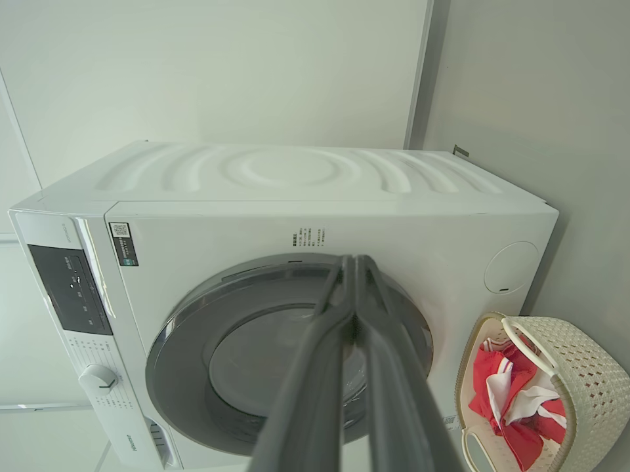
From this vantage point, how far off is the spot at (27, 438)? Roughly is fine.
1031 mm
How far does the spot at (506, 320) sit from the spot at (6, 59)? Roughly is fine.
1077 mm
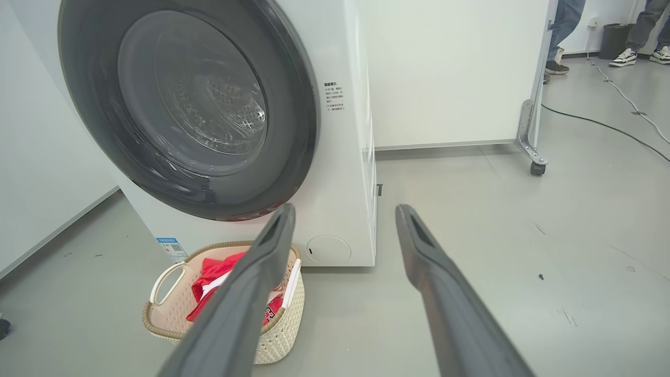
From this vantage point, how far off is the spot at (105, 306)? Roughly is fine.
665 mm
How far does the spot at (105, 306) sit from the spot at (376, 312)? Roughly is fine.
706 mm
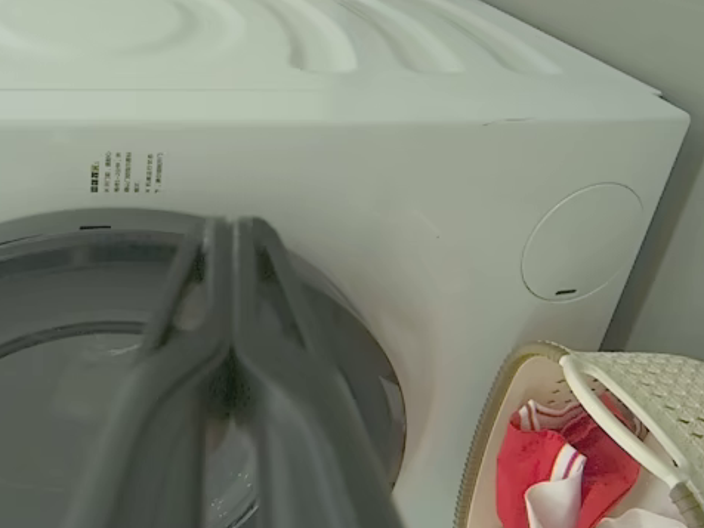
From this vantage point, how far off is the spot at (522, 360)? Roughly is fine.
496 mm
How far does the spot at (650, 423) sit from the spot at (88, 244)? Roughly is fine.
312 mm
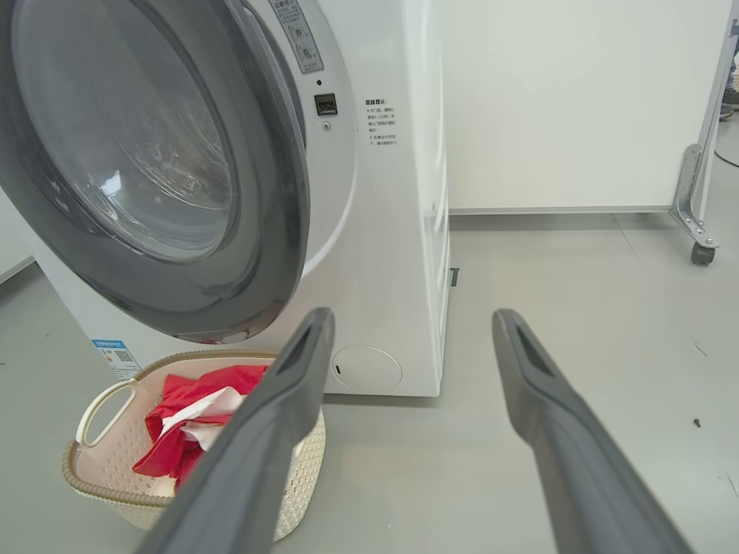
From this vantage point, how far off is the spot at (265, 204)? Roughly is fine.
322 mm
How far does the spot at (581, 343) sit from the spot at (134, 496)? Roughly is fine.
665 mm
